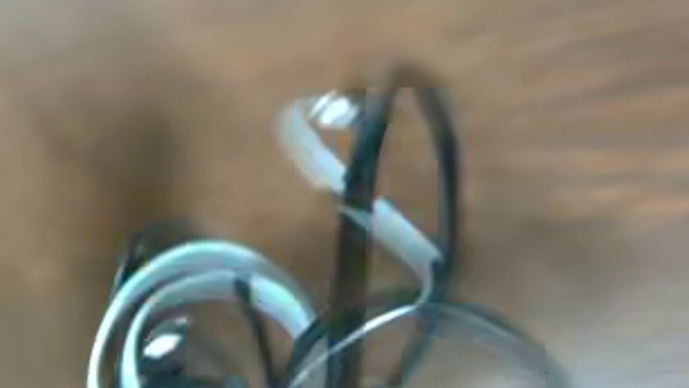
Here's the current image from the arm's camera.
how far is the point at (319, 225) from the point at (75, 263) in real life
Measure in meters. The real-world distance between the point at (75, 263) and the point at (319, 225) is approximately 0.183 m.
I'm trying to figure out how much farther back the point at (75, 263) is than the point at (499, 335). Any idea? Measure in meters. From the camera, the point at (75, 263) is more distant than the point at (499, 335) by 0.139 m.
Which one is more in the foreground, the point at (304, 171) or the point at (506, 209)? Of the point at (304, 171) and the point at (506, 209), the shallower in depth is the point at (506, 209).
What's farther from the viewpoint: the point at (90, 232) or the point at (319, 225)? As for the point at (90, 232) and the point at (319, 225), the farther away is the point at (90, 232).
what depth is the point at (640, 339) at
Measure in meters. The point at (640, 339) sits 0.290 m from the camera.
